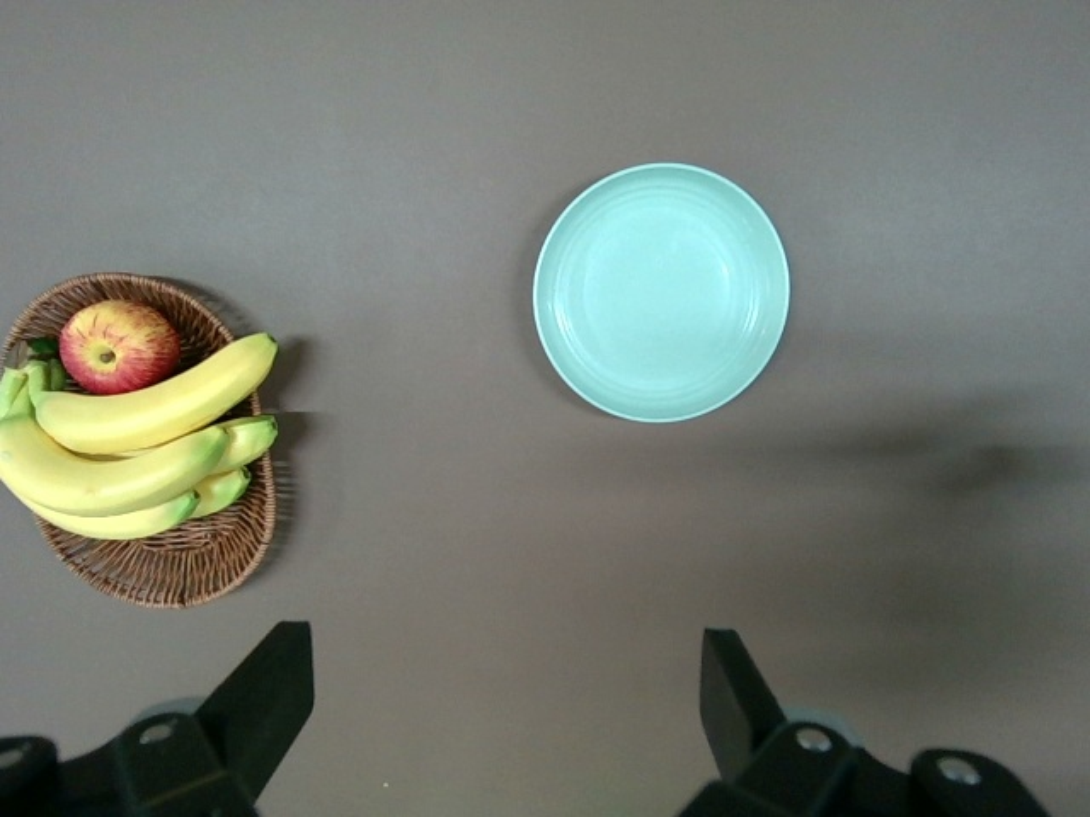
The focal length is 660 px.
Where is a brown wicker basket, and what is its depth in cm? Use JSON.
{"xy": [195, 562], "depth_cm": 57.0}
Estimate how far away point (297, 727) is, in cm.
14.1
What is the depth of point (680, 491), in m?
0.57
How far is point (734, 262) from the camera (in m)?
0.53
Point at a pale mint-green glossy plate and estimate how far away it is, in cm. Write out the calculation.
Location: (659, 279)
Edges: (661, 164), (661, 421)
Apparent span = 421 - 164 = 257 px
Actual span ≈ 19.8 cm
Depth = focal length * actual span / apparent span = 660 * 19.8 / 257 = 50.8 cm
